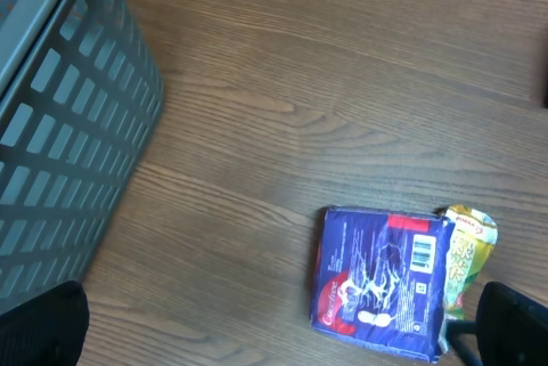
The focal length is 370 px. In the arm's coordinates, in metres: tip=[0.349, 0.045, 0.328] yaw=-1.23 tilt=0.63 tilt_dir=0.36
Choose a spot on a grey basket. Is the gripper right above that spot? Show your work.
Grey basket: at (8, 49)
Spot straight below the gripper: (277, 252)
Gap right in the picture ≈ -0.132 m
Gap up in the picture ≈ 0.107 m
Picture right, in the arm's axes = (cos(yaw), sin(yaw)) = (cos(-1.23), sin(-1.23)) = (0.334, -0.942)
Picture up, in the arm's axes = (-sin(yaw), cos(yaw)) = (0.942, 0.334)
Move = gap right * picture right + gap up * picture up = -0.132 * (0.334, -0.942) + 0.107 * (0.942, 0.334) = (0.057, 0.160) m
Goal = tip + move = (0.349, 0.045) + (0.057, 0.160) = (0.406, 0.205) m
Distance to move = sqrt(0.057^2 + 0.160^2) = 0.170 m
Lined up (within 0.02 m)? 0.170 >= 0.02, so no
